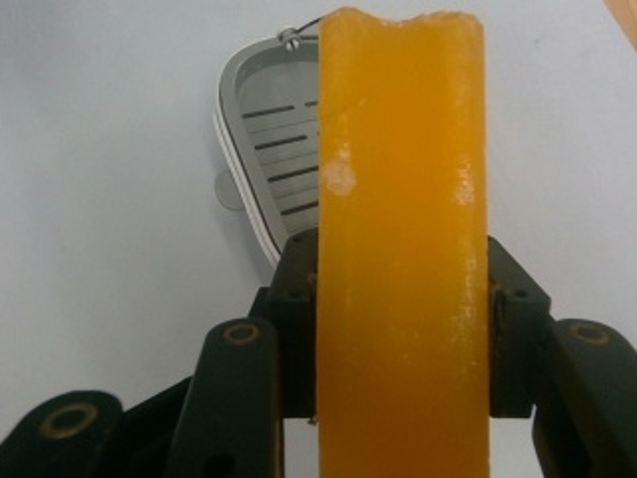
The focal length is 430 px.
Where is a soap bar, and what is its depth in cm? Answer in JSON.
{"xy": [403, 375], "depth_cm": 7.3}
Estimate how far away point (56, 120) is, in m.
0.231
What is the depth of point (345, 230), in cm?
7.5
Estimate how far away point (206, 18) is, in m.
0.247
